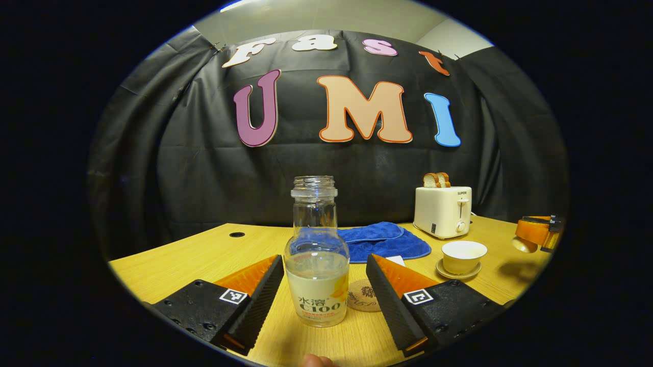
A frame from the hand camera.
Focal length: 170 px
1. Please report the distance between the lens and the round cork coaster at column 363, row 295. Roughly is fine.
18 centimetres
2. Under 46 centimetres from the camera, the folded blue cloth?
yep
3. is there a white toaster here
yep
